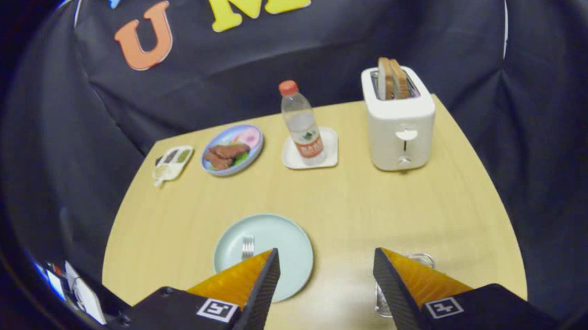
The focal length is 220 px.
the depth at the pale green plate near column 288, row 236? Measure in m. ~0.398 m
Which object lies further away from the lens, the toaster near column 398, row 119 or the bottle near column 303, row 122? the bottle
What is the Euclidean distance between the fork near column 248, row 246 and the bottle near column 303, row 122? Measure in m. ~0.298 m
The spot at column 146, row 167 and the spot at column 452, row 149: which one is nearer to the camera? the spot at column 452, row 149
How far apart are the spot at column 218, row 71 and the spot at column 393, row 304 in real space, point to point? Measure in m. ~0.832 m
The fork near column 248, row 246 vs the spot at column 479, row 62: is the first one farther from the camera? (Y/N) N
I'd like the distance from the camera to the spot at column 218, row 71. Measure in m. ~0.694 m
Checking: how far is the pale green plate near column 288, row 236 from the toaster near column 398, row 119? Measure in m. ~0.310 m
